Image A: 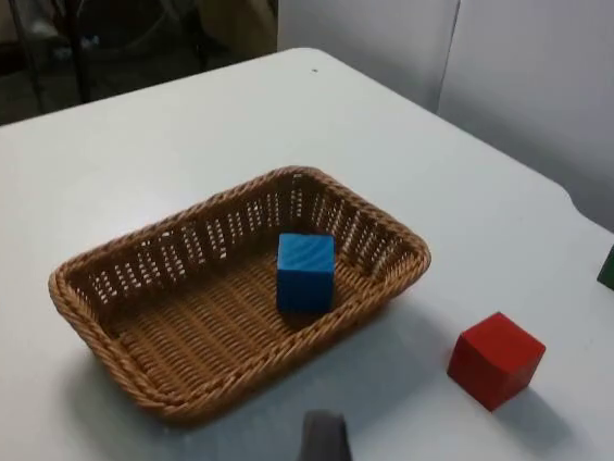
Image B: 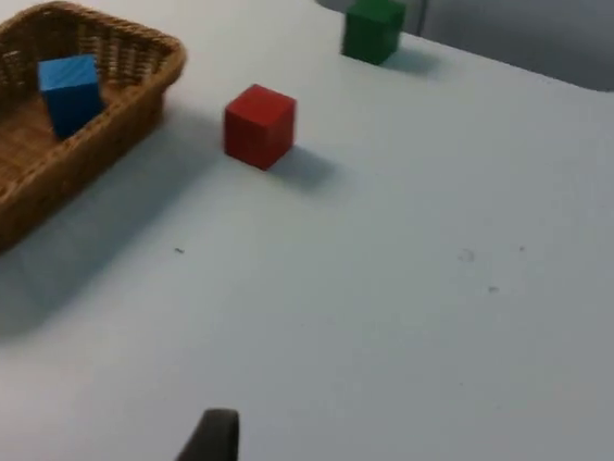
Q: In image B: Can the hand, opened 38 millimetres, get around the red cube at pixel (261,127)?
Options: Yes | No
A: No
